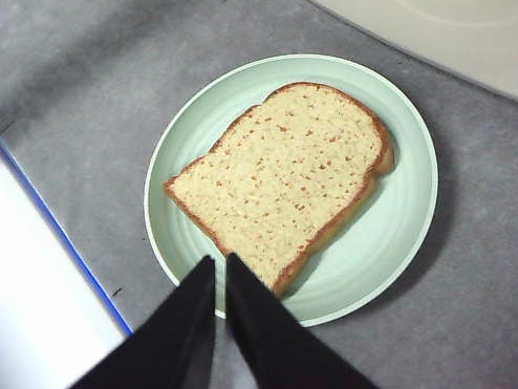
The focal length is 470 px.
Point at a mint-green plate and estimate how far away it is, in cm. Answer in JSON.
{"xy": [373, 250], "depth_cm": 30.2}
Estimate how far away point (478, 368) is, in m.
0.257
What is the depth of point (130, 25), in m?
0.484
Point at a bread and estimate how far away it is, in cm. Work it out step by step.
Pixel: (292, 169)
Endpoints: (217, 245), (352, 97)
Apparent span = sqrt((352 - 217)**2 + (245 - 97)**2) = 200 px
Physical span ~ 13.8 cm
Distance = focal length * physical span / apparent span = 470 * 13.8 / 200 = 32.4 cm
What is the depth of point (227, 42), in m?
0.429
